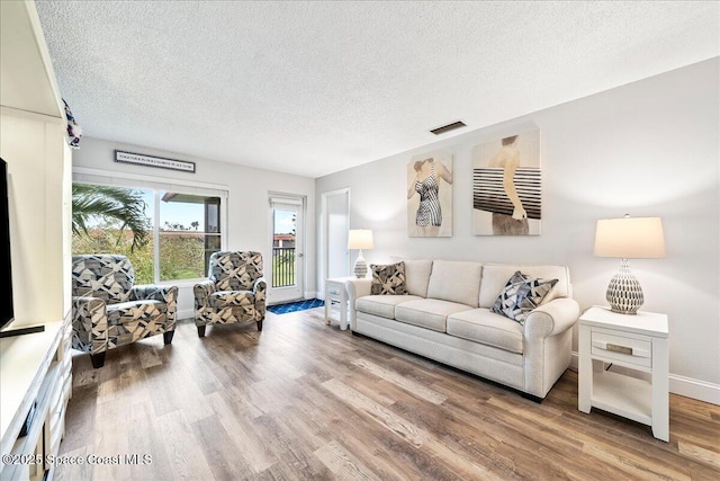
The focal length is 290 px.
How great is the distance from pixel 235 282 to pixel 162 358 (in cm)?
133

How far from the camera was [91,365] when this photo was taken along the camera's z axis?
2639mm

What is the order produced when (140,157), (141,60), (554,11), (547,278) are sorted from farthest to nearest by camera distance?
1. (140,157)
2. (547,278)
3. (141,60)
4. (554,11)

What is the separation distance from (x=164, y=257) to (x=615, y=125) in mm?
5264

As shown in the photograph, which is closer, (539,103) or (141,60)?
(141,60)

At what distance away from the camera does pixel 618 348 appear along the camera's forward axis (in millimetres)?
1831

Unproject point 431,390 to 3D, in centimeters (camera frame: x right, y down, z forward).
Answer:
(54, 114, 221)

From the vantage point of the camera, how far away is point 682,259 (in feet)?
6.93

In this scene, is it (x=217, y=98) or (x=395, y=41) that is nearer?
(x=395, y=41)

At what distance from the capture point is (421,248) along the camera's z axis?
3854 mm

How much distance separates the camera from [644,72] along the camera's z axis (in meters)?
2.15

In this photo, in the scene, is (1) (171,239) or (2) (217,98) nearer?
(2) (217,98)

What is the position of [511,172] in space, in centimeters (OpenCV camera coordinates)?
(153, -68, 295)

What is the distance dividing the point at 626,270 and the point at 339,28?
259cm

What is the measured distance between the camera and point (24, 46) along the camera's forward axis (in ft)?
3.50

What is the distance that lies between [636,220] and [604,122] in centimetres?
99

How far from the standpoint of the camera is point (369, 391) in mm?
2186

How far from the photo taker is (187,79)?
2.23 m

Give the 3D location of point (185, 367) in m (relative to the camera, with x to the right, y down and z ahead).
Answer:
(-1.55, 1.13, 2.59)

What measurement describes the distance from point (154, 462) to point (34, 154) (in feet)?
5.53

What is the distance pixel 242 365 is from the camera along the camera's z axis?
8.64 feet

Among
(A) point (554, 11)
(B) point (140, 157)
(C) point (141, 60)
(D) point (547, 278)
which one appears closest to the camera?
(A) point (554, 11)

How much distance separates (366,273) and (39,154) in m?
3.16
